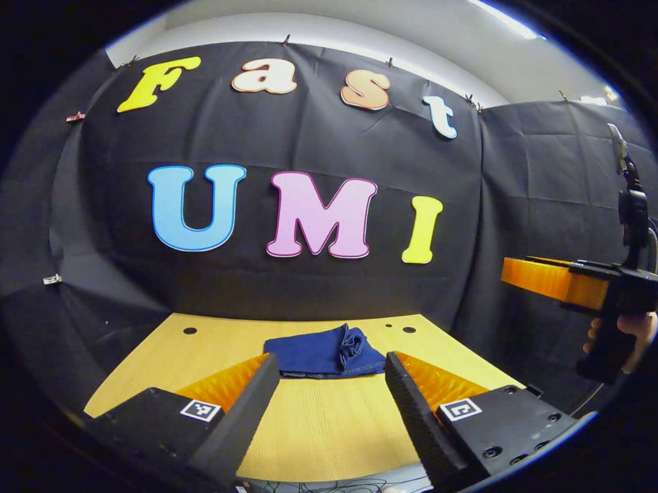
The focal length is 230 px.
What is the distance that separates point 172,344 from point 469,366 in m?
1.03

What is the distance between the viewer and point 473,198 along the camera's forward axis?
0.93 metres

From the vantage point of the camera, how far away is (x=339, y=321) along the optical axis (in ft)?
3.03

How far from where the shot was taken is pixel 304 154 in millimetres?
732

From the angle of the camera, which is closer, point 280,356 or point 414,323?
point 280,356

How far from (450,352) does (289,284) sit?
682 millimetres

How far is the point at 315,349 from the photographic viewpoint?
0.68 m

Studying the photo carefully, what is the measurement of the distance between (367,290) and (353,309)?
10.7 cm

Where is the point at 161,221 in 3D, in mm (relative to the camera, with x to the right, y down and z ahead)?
(-587, -106, 646)

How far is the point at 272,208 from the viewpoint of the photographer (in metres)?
0.74

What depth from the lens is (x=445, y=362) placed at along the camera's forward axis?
2.024ft

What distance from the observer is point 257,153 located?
694 mm

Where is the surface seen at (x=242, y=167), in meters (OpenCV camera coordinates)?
(-0.291, -0.302, 0.687)

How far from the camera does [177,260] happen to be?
701mm

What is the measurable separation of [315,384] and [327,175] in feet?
2.47
